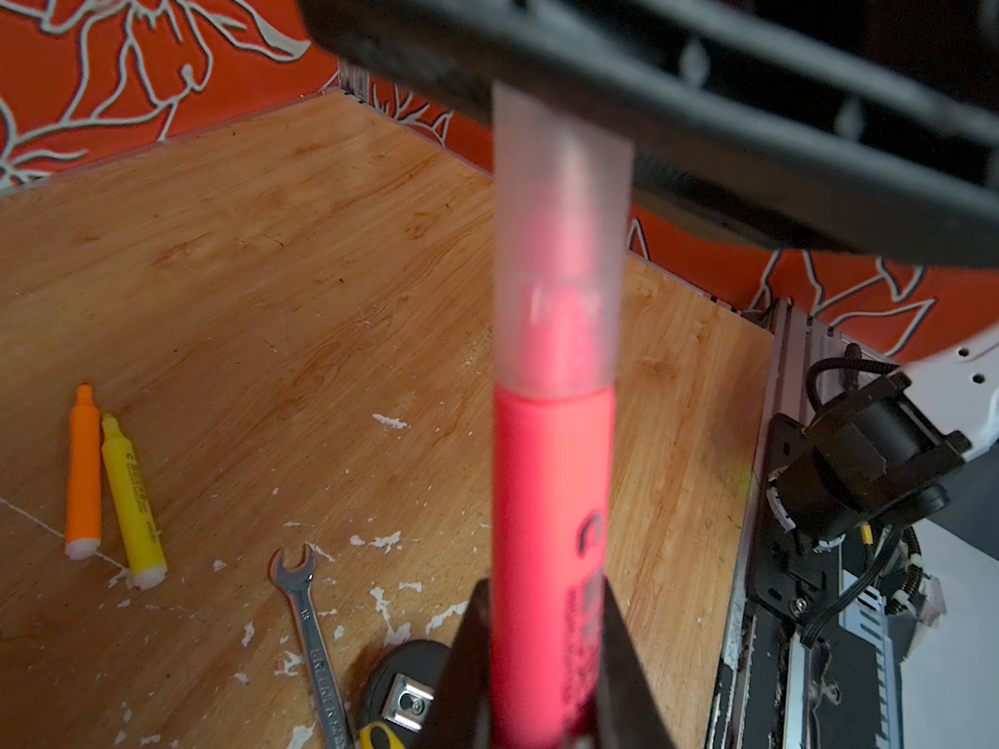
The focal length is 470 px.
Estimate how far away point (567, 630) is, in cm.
5.8
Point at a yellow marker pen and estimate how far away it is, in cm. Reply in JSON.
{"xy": [120, 455], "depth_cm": 30.5}
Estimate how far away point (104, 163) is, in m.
0.49
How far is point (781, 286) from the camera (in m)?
0.65
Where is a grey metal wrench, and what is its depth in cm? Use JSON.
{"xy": [293, 581], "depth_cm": 29.5}
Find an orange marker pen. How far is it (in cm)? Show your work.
Pixel: (82, 484)
Edges: (82, 559), (89, 384)
Size in the image = sqrt((89 - 82)**2 + (559 - 384)**2) = 175 px
Physical size ~ 11.8 cm
Distance from the camera = focal length * physical size / size in the image = 470 * 11.8 / 175 = 31.7 cm
